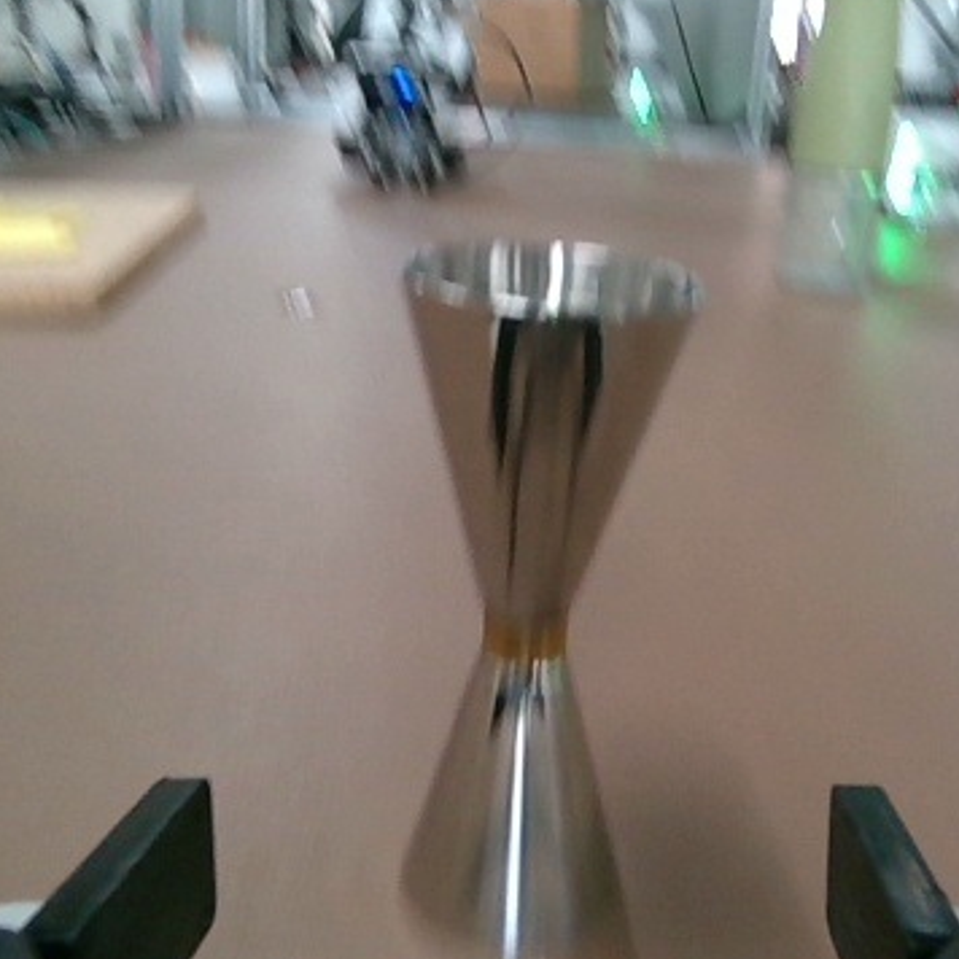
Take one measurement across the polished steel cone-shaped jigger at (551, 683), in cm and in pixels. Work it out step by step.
Real size ≈ 12.3 cm
Endpoints: (550, 949), (553, 243)
Size in the image = sqrt((553 - 550)^2 + (949 - 243)^2) = 706 px
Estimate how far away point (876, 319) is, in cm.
68.6
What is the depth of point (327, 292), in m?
0.633
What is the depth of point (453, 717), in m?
0.240
